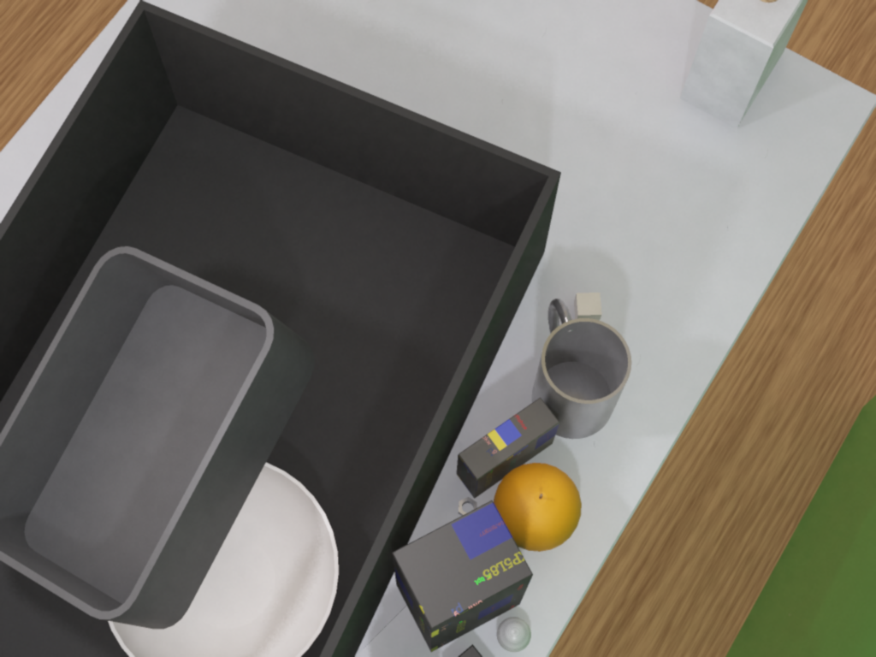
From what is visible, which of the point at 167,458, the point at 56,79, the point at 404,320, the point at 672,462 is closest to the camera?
the point at 167,458

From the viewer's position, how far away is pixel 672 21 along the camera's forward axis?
136.1cm

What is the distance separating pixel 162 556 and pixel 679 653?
41.11 inches

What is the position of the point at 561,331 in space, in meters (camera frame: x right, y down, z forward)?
(0.105, 0.003, 1.136)

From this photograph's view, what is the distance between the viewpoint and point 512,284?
111.4 cm

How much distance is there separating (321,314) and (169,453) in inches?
8.33

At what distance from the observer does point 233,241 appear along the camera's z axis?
1.27 m

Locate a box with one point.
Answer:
(461, 575)

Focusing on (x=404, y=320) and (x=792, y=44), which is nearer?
(x=404, y=320)

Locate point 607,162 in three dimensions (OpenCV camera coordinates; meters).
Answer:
(0.166, -0.162, 1.305)

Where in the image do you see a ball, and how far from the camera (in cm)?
(513, 634), 112.1 cm

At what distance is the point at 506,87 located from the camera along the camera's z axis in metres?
1.33

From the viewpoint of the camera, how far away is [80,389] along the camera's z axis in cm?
113.1

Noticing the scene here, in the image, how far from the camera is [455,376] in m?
1.05

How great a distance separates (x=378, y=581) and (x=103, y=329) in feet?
1.03

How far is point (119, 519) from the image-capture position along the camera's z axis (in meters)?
1.11

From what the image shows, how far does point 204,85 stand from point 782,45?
55.0 cm

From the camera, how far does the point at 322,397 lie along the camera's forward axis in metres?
1.22

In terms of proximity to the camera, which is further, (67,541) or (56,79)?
(56,79)
